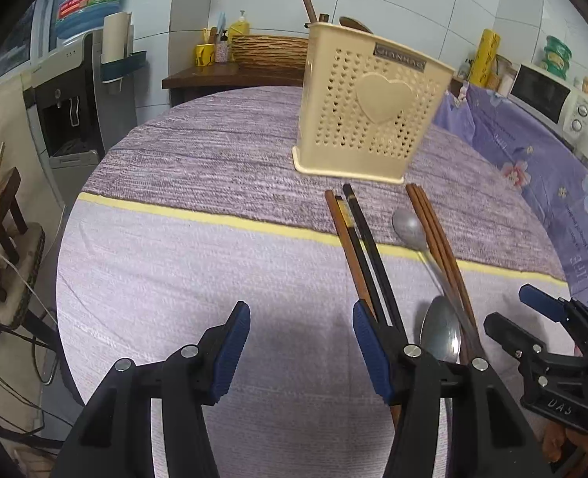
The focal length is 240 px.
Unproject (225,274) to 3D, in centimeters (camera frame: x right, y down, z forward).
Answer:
(-4.6, 2.3, 15.4)

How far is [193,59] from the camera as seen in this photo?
0.76 metres

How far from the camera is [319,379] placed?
0.12 m

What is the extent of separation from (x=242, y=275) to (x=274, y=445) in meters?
0.11

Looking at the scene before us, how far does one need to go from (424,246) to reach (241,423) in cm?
19.6

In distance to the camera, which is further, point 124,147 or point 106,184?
point 124,147

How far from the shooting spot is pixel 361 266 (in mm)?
169

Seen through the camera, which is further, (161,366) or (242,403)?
(242,403)

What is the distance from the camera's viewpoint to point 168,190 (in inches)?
7.98

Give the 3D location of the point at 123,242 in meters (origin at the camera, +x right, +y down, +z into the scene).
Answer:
(-0.137, 0.002, 0.157)

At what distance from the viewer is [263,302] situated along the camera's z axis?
5.67 inches

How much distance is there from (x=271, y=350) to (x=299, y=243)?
0.08m

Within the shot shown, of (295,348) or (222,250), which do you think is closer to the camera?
(295,348)

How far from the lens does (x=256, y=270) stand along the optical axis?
0.523 ft

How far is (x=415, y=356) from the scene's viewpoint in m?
0.07

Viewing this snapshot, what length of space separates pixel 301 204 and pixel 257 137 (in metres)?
0.14

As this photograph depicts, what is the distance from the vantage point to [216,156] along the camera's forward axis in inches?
9.80

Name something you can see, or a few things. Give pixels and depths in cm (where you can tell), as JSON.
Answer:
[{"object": "wicker basket", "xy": [268, 51], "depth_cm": 59.2}, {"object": "water dispenser", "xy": [72, 106]}, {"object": "brown chopstick group", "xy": [442, 251], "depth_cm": 18.9}, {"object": "cream perforated utensil holder", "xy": [374, 110], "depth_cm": 19.0}, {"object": "microwave", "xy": [548, 95]}]
